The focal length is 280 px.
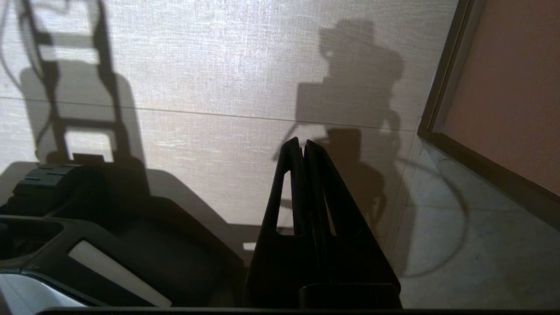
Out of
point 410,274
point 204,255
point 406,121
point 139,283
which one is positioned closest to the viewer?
point 139,283

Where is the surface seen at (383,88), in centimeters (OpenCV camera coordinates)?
(14.4, -9.9, 40.6)

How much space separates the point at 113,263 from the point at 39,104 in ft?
0.987

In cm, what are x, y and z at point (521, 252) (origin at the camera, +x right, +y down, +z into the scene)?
(44.4, 17.7, 52.8)

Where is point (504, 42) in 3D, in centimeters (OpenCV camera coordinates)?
(23.0, -11.9, 29.5)

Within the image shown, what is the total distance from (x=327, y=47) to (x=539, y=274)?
591 mm

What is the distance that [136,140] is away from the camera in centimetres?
44.5

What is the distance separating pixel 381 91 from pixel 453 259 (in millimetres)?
355

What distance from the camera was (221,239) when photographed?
1.686 feet

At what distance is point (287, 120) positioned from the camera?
16.81 inches

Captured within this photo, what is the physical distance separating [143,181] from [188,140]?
11.2 cm

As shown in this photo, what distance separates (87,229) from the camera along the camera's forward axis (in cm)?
29.3

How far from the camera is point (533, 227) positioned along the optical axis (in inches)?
19.98

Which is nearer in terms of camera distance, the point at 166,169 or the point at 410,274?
the point at 166,169

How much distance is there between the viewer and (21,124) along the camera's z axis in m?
0.436

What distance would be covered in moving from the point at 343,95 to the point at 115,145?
1.183 feet

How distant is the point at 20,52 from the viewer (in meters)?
0.396

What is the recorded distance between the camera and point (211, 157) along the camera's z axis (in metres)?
0.453

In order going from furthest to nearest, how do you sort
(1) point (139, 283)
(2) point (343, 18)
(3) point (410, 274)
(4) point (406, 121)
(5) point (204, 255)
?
(3) point (410, 274), (5) point (204, 255), (4) point (406, 121), (2) point (343, 18), (1) point (139, 283)

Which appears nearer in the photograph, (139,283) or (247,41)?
(139,283)

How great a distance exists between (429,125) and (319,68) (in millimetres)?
174

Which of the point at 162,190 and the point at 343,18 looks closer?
the point at 343,18

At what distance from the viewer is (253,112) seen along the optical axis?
0.424m
